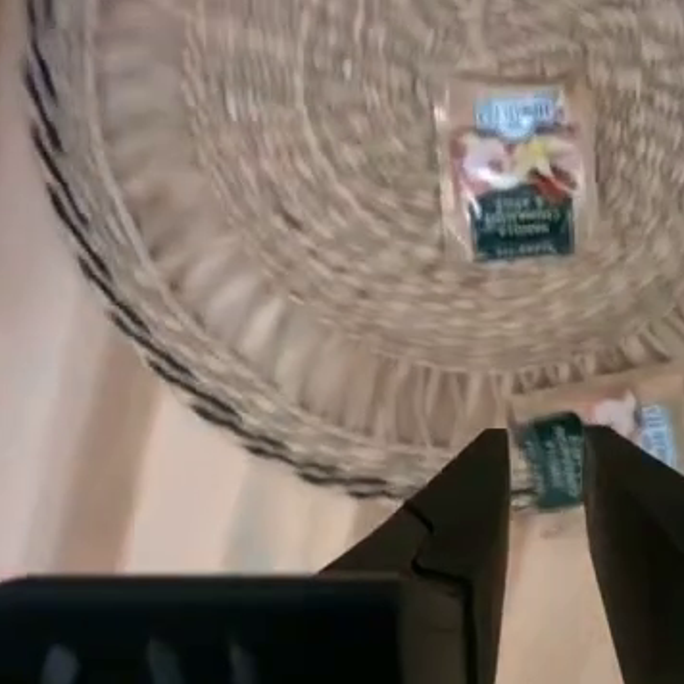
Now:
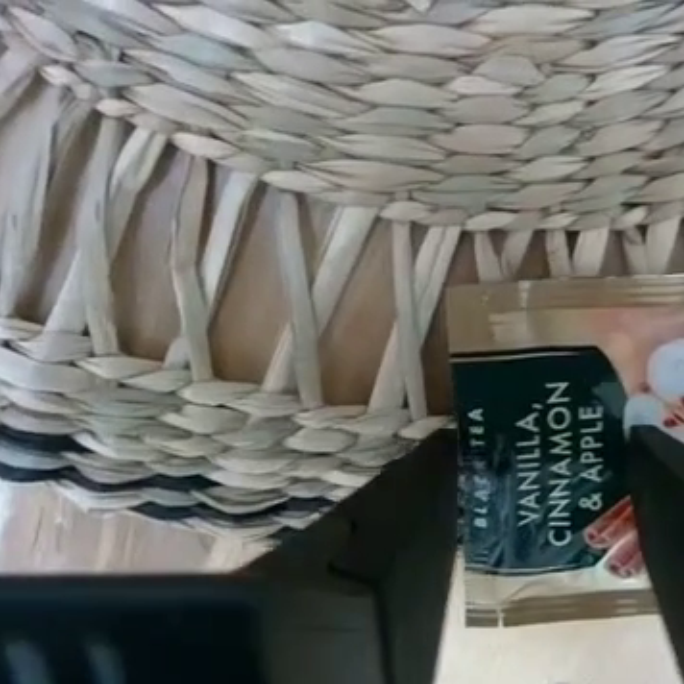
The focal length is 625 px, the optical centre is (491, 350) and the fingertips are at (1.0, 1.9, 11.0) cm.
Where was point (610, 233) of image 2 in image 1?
[569, 365]
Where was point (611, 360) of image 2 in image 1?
[577, 414]
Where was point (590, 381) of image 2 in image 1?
[571, 424]
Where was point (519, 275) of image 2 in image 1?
[539, 386]
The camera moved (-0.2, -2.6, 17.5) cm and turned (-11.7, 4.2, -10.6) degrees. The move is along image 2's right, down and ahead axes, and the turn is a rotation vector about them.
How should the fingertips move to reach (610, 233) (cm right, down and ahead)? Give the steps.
Match in image 1: (569, 365)
Lens distortion: small
With the camera's turn undone = (569, 365) rotated by (11.7, -4.2, 10.6) degrees = (531, 247)
Parallax in x = 531 - 610 = -79 px
Pixels from centre = 531 - 491 = 40 px
Depth = (focal length * move right - pixels from centre * move ahead) / parallax = (625 * (-0.2) - 40 * 17.5) / (-79) = (-125 - 700) / (-79) = -825 / (-79) = 10.4 cm
Right of the camera = (x - centre x) * depth / focal length = (610 - 491) * 10.4 / 625 = 2.0 cm
Down from the camera = (y - centre y) * depth / focal length = (233 - 350) * 10.4 / 625 = -1.9 cm
From the fingertips = (right, down, depth) - fingertips = (2.0, -1.9, 10.4) - (1.0, 1.9, 11.0) = (1.0, -3.8, -0.6) cm
Between the fingers? no
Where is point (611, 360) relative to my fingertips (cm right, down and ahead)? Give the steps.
Match in image 1: (577, 414)
Lens distortion: small
With the camera's turn undone = (577, 414) rotated by (11.7, -4.2, 10.6) degrees = (529, 297)
Parallax in x = 529 - 611 = -82 px
Pixels from centre = 529 - 491 = 38 px
Depth = (focal length * move right - pixels from centre * move ahead) / parallax = (625 * (-0.2) - 38 * 17.5) / (-82) = (-125 - 665) / (-82) = -790 / (-82) = 9.6 cm
Right of the camera = (x - centre x) * depth / focal length = (611 - 491) * 9.6 / 625 = 1.8 cm
Down from the camera = (y - centre y) * depth / focal length = (360 - 350) * 9.6 / 625 = 0.2 cm
From the fingertips = (right, down, depth) - fingertips = (1.8, 0.2, 9.6) - (1.0, 1.9, 11.0) = (0.8, -1.7, -1.4) cm
Between the fingers? no
